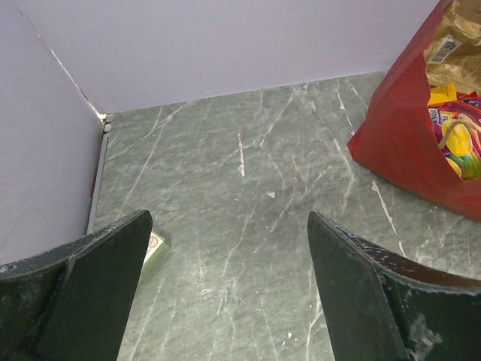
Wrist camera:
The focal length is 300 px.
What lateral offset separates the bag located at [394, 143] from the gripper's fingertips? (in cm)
19.7cm right or so.
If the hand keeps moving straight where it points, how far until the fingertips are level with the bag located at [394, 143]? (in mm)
203mm from the fingertips.
